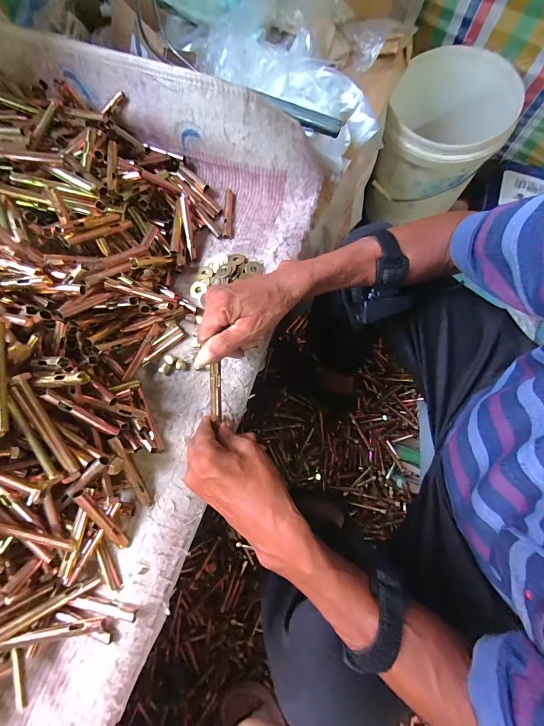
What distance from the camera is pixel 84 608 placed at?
0.307 m

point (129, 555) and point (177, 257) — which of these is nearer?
point (129, 555)

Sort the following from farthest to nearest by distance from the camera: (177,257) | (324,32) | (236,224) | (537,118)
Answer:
1. (537,118)
2. (324,32)
3. (236,224)
4. (177,257)

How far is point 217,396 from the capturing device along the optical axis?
0.330 m

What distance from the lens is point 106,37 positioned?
21.33 inches

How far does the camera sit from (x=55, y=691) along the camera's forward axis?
29.1 centimetres

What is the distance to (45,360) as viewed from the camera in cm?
29.6

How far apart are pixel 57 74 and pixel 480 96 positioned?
3.489ft

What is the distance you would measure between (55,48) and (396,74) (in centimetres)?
77.2

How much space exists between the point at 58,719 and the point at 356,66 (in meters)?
1.144

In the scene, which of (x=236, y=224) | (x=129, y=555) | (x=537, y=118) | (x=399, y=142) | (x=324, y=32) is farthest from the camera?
(x=537, y=118)

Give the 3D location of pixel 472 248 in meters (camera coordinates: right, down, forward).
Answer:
(0.219, -0.125, 0.334)

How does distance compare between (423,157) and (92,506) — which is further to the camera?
(423,157)

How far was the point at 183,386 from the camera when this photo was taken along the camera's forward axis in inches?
15.43

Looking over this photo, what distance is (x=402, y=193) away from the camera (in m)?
0.913

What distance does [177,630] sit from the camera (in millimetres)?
675

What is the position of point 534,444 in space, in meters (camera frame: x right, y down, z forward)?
(0.222, 0.069, 0.258)

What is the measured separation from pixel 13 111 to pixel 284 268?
1.295 ft

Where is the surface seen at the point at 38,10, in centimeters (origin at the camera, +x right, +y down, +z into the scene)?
(-42.5, -64.1, 55.6)

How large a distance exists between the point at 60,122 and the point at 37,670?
0.638 metres

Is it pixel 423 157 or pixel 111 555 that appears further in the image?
pixel 423 157

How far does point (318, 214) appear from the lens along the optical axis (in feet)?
1.766

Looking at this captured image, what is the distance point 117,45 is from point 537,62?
103.4cm
